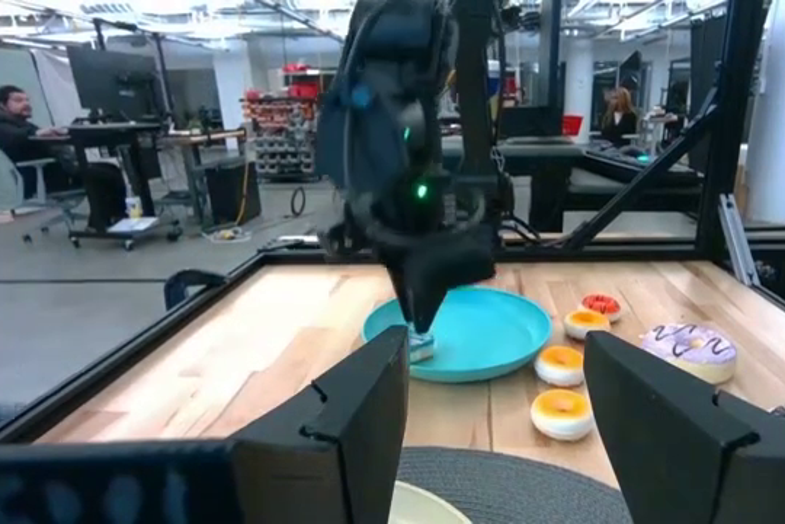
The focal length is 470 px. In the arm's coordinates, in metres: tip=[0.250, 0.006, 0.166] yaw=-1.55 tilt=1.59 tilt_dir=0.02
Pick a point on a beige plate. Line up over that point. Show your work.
Beige plate: pixel (409, 497)
Going straight down, the gripper lands: below the picture
Offset right in the picture ≈ -0.044 m
Offset up in the picture ≈ 0.116 m
Picture right, in the arm's axes = (cos(yaw), sin(yaw)) = (cos(-1.55), sin(-1.55)) = (0.021, -1.000)
Picture up, in the arm's axes = (-sin(yaw), cos(yaw)) = (1.000, 0.021)
Move = offset right · picture right + offset up · picture up = -0.044 · (0.021, -1.000) + 0.116 · (1.000, 0.021) = (0.115, 0.046) m
Goal = tip + move = (0.250, 0.006) + (0.115, 0.046) = (0.365, 0.052) m
Distance to move = √(0.115² + 0.046²) = 0.124 m
Lined up before the move (within 0.02 m)? 0.124 ≥ 0.02, so no
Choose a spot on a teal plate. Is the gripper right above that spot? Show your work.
Teal plate: pixel (490, 329)
Going straight down, the gripper lands: below the picture
Offset right in the picture ≈ 0.017 m
Offset up in the picture ≈ 0.353 m
Picture right, in the arm's axes = (cos(yaw), sin(yaw)) = (cos(-1.55), sin(-1.55)) = (0.021, -1.000)
Picture up, in the arm's axes = (-sin(yaw), cos(yaw)) = (1.000, 0.021)
Move = offset right · picture right + offset up · picture up = 0.017 · (0.021, -1.000) + 0.353 · (1.000, 0.021) = (0.353, -0.010) m
Goal = tip + move = (0.250, 0.006) + (0.353, -0.010) = (0.603, -0.004) m
Distance to move = √(0.353² + (-0.010)²) = 0.353 m
Lined up (within 0.02 m)? 0.353 ≥ 0.02, so no
